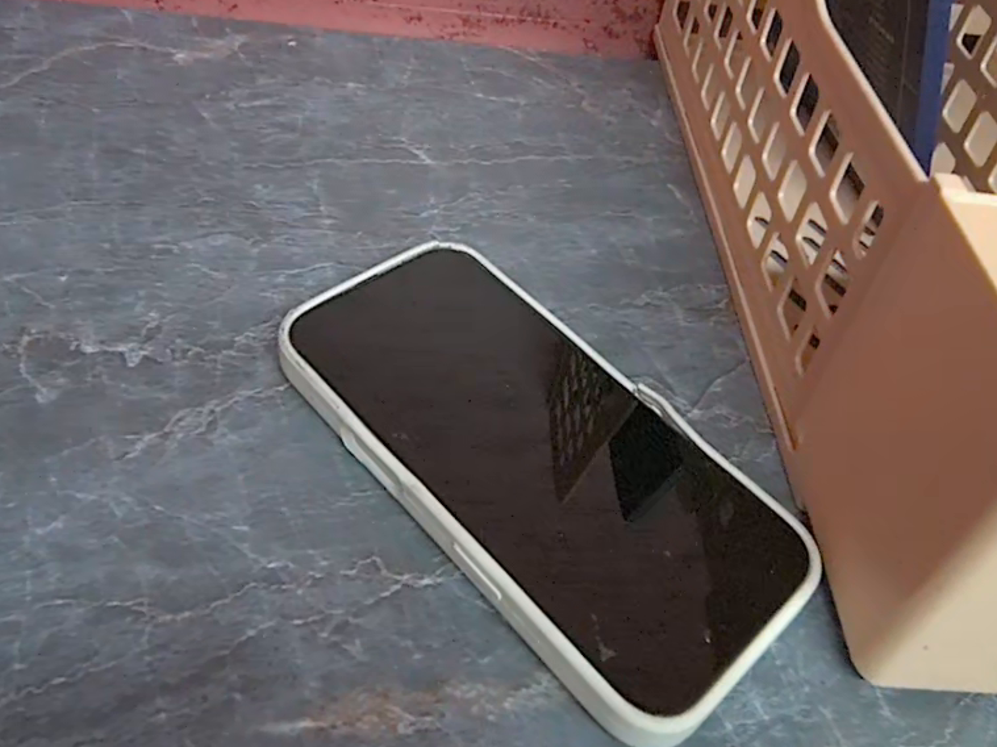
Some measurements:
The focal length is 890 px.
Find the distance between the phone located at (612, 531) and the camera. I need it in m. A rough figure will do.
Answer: 0.23
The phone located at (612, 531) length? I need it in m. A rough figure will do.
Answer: 0.15
